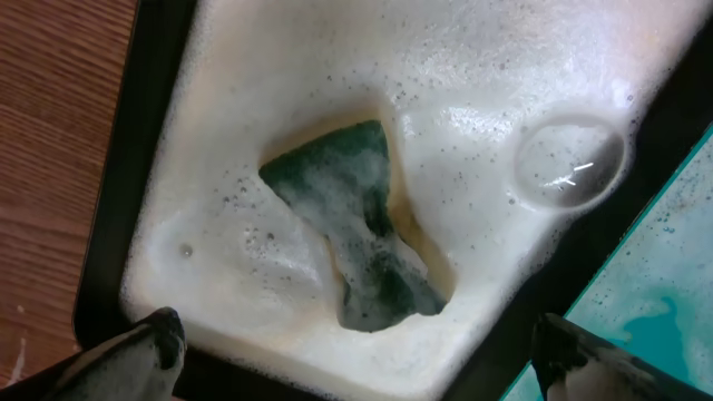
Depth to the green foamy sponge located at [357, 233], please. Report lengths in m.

0.15 m.

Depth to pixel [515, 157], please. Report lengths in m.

0.16 m.

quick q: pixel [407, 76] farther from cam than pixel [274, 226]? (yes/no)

No.

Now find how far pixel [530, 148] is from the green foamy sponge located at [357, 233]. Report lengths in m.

0.08 m.

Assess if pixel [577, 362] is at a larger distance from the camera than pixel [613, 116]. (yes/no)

No.

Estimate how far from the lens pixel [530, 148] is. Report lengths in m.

0.15 m.

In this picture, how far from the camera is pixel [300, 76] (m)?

0.15 m.

